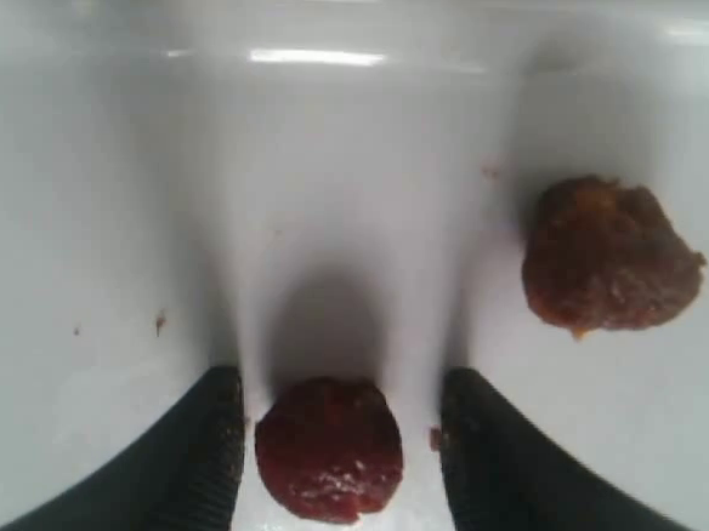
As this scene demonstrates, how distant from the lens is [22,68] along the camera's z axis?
0.340 ft

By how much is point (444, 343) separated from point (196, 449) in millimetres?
61

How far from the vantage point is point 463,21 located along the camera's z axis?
0.106m

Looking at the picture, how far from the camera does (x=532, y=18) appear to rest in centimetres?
10.4

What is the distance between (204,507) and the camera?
0.092 metres

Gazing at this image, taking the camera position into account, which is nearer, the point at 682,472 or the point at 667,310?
the point at 667,310

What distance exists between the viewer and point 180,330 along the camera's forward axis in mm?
122

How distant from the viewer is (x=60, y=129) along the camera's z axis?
108mm

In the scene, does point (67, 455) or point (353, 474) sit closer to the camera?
point (353, 474)

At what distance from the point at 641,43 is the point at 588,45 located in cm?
1.0

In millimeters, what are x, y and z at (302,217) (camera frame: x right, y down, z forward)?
(-10, -9, 117)

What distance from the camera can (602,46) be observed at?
0.109 meters

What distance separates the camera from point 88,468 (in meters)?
0.129

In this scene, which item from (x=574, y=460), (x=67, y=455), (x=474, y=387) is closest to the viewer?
(x=574, y=460)

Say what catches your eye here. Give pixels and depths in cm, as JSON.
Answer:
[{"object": "round dark-red date", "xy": [328, 449], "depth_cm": 10.3}, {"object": "lumpier brown date", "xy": [611, 255], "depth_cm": 9.7}]

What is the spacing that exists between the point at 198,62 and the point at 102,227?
36mm

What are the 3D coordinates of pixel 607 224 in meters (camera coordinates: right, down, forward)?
(0.042, -0.007, 0.100)

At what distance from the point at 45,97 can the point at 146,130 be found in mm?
18
